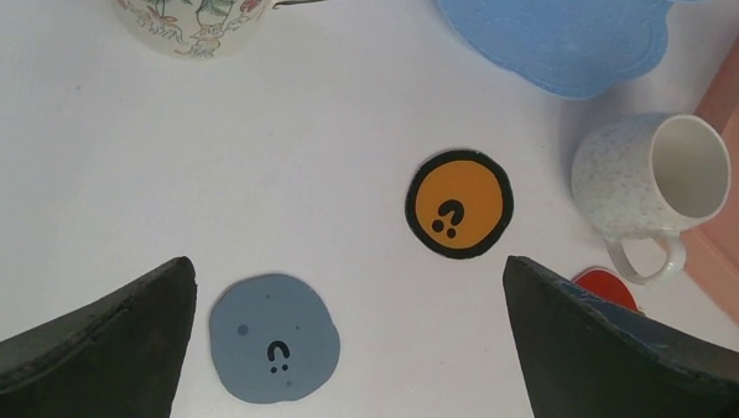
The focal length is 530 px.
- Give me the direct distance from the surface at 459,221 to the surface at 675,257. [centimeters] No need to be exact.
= 15
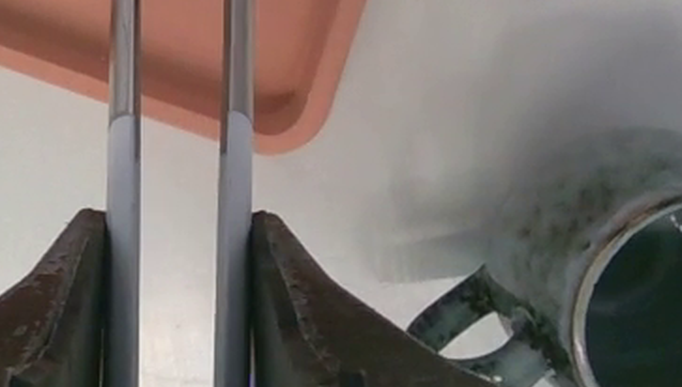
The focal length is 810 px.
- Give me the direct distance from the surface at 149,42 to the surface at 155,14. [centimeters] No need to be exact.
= 1
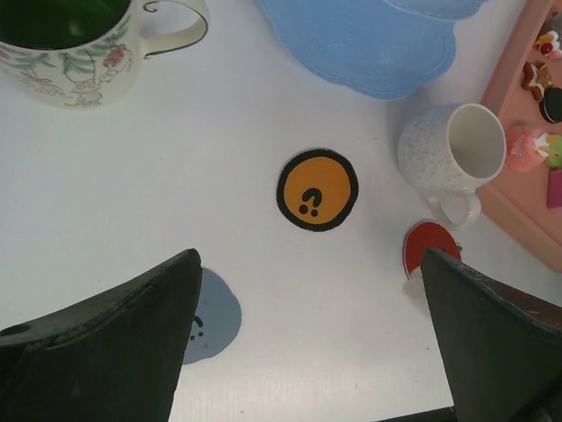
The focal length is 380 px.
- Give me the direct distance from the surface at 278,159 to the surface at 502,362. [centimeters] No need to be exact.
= 31
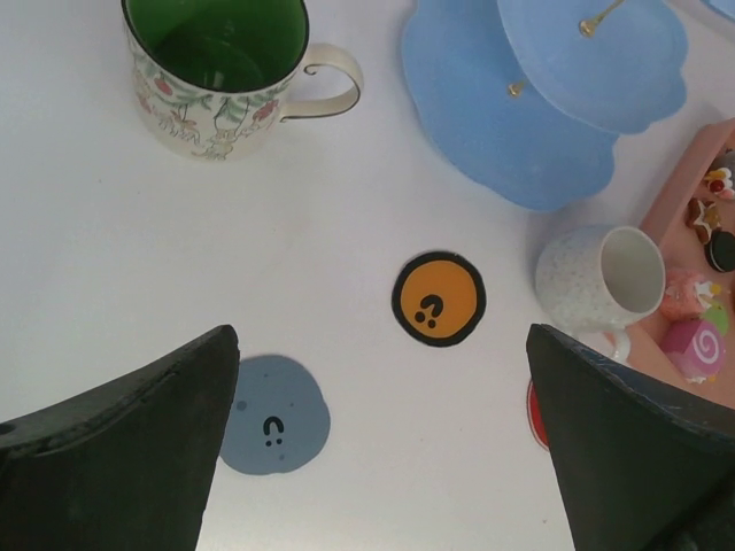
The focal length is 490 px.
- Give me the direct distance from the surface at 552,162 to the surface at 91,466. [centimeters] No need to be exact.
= 49
